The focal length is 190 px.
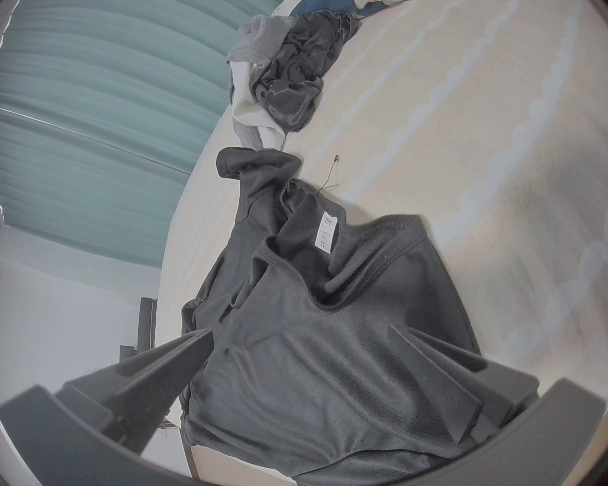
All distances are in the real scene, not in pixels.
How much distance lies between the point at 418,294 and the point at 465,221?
0.052m

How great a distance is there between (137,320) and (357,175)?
299.9 centimetres

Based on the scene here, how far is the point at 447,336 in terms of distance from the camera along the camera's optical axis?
0.083 m

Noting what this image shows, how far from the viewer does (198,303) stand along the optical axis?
1.150ft

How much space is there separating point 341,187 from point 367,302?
10.2cm

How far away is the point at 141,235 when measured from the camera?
1.784 m

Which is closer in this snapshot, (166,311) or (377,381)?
(377,381)

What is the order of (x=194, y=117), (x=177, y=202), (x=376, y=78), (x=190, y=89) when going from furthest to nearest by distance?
1. (x=177, y=202)
2. (x=194, y=117)
3. (x=190, y=89)
4. (x=376, y=78)

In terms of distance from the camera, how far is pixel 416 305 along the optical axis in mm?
99

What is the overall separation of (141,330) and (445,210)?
283.6 centimetres

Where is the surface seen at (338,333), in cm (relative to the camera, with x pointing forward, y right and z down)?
(13.1, 2.6, 6.6)

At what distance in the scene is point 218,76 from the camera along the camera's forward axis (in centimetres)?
98.3

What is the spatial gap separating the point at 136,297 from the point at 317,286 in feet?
9.371

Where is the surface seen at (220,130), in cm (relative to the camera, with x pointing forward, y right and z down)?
(79.3, -40.8, -55.3)

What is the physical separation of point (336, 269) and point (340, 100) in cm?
20.5

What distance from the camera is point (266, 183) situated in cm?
20.1

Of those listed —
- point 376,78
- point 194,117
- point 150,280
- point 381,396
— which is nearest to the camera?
point 381,396

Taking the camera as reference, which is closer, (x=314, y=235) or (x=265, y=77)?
(x=314, y=235)

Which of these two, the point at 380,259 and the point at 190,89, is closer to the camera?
the point at 380,259

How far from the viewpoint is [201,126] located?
48.21 inches

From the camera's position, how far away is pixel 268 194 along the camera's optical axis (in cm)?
19.8

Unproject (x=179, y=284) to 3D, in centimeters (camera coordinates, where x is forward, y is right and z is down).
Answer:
(57.6, -43.0, 14.8)

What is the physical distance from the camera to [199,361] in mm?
74
